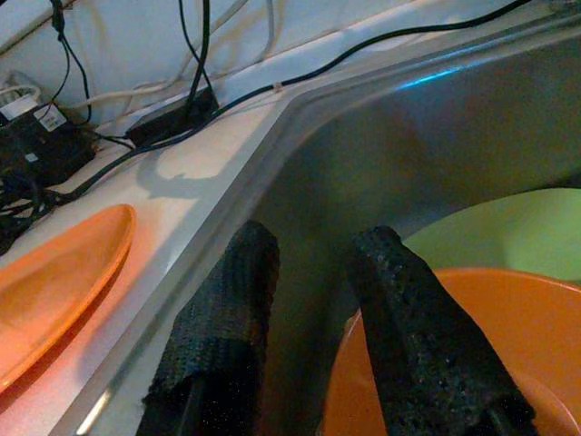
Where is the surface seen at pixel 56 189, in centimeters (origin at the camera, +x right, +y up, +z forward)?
(-35.9, 4.3, 56.0)

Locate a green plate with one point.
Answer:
(508,232)

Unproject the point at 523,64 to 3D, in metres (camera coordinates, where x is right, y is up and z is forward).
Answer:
(0.189, 0.122, 0.287)

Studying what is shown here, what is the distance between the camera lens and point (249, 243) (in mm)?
90

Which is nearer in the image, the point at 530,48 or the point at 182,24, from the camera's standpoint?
the point at 530,48

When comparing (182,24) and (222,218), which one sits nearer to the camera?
(222,218)

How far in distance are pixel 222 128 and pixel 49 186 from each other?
344mm

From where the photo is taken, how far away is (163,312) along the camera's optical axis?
0.682 feet

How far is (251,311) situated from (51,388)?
0.199 m

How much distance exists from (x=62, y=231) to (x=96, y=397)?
0.295 metres

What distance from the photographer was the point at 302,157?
12.73 inches

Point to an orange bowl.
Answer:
[513,322]

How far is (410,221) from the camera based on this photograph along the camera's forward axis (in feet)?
1.236

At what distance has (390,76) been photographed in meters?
0.342

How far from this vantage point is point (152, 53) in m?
0.494

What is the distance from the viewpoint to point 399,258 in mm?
80

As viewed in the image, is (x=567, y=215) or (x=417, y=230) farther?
(x=417, y=230)

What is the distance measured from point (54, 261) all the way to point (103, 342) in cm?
15.2

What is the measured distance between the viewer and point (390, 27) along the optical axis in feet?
1.260
